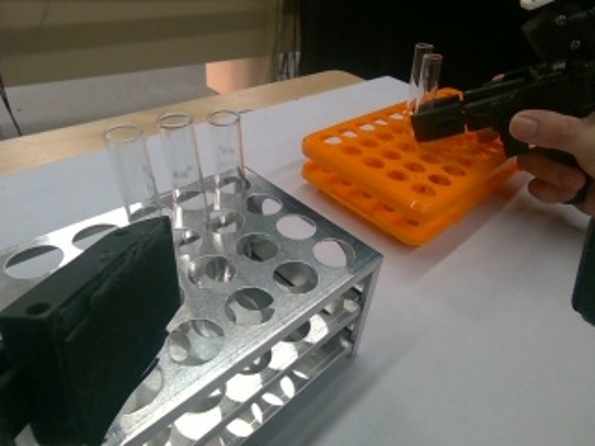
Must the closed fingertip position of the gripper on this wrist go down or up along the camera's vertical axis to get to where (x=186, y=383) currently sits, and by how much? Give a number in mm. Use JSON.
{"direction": "down", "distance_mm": 48}

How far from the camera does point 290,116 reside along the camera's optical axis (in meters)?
0.468

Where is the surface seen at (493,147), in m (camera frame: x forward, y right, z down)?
(0.337, 0.171, -0.065)

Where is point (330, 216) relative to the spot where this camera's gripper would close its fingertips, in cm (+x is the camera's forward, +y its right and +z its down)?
(21.2, 0.7, -0.7)

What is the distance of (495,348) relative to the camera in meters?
0.230

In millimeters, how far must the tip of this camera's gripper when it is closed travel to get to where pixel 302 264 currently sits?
67

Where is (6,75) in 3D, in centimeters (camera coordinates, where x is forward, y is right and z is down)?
(128.9, -87.1, -44.5)

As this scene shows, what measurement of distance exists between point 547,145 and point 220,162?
232 mm

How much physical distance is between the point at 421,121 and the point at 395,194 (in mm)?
78

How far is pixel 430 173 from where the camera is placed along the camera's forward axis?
11.52 inches

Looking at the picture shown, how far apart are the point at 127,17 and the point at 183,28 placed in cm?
20.1

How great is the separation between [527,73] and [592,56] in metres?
0.048

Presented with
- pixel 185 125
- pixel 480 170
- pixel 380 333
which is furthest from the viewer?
pixel 480 170

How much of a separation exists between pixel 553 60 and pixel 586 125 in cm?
5.3

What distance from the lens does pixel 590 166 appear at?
277 millimetres

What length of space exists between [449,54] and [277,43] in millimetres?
847

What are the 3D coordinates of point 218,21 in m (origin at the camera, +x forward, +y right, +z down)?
(1.609, -0.306, -0.791)

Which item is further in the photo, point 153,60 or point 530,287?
point 153,60

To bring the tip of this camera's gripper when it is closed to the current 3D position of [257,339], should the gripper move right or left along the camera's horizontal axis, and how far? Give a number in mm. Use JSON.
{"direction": "left", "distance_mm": 33}

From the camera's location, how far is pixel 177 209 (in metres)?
0.195

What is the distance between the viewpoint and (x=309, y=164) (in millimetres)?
335

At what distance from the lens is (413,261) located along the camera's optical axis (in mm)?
289

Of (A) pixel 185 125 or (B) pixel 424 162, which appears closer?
(A) pixel 185 125

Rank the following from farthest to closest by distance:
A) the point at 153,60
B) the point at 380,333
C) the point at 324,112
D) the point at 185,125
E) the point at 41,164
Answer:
the point at 153,60 > the point at 324,112 > the point at 41,164 > the point at 380,333 > the point at 185,125

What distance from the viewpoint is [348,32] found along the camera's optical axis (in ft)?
4.583

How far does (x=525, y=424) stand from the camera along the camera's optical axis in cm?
19.5

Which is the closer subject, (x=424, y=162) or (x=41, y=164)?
(x=424, y=162)
